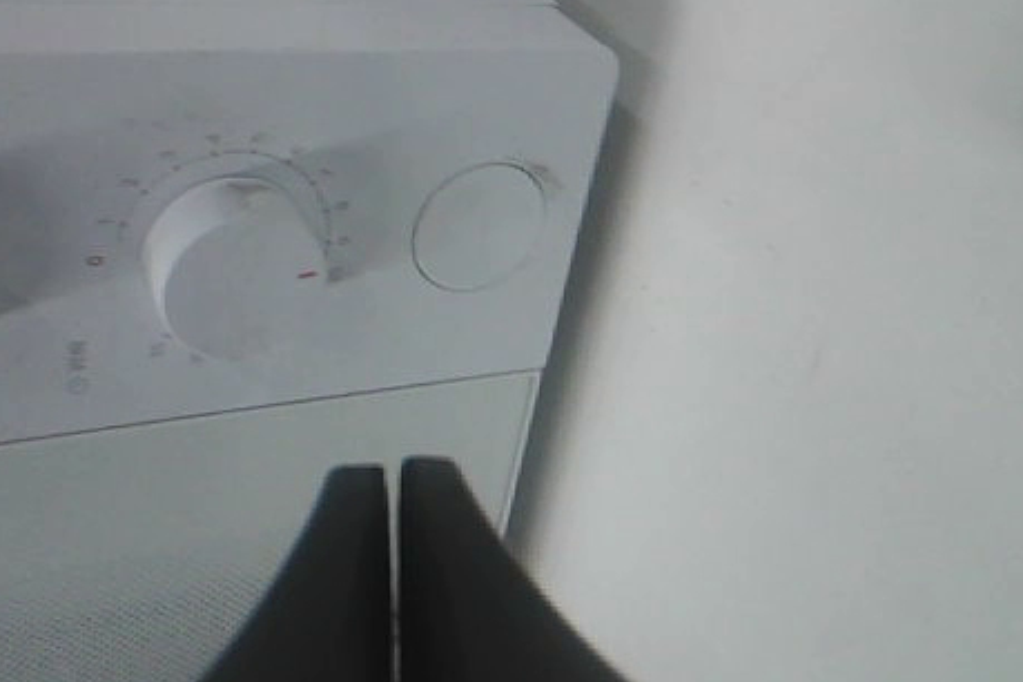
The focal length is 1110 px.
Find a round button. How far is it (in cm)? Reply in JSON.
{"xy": [478, 228], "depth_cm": 26.5}
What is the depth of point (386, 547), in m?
0.098
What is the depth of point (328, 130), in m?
0.239
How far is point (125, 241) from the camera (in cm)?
23.6
